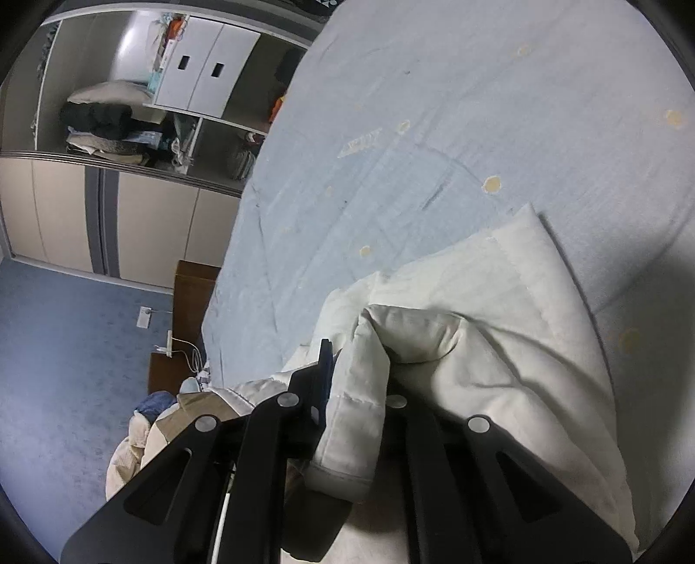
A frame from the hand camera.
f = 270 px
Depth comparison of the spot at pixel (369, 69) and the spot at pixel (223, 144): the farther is the spot at pixel (223, 144).
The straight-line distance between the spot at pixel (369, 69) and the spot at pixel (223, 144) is 151.6 cm.
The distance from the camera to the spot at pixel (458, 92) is 15.1 cm.
